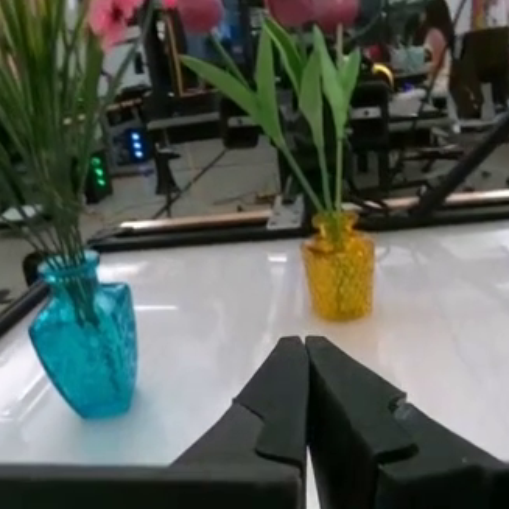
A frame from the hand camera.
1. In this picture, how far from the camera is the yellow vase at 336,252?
Roughly 49.5 cm.
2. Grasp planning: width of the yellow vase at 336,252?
Probably around 6.6 cm.
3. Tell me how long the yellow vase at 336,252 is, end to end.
10.6 cm end to end.
